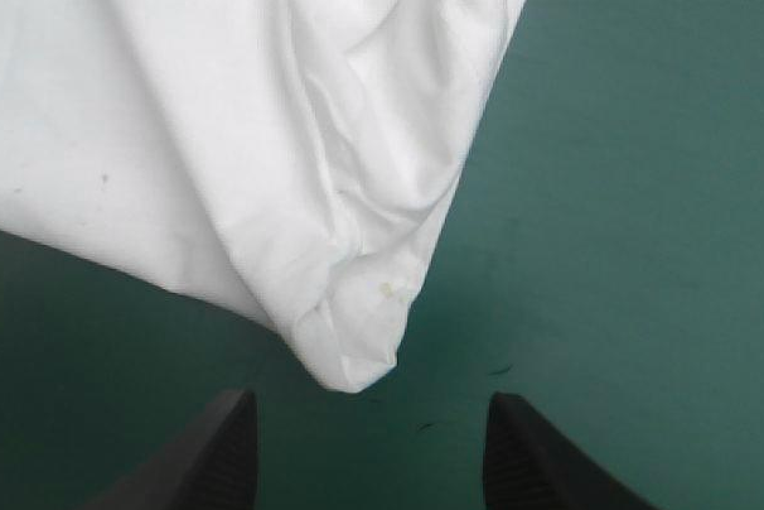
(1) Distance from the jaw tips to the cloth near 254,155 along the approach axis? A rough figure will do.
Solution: Something like 10 centimeters.
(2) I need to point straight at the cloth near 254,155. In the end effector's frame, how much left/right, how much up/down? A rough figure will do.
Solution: Move the gripper 4 centimeters to the left and 4 centimeters up.
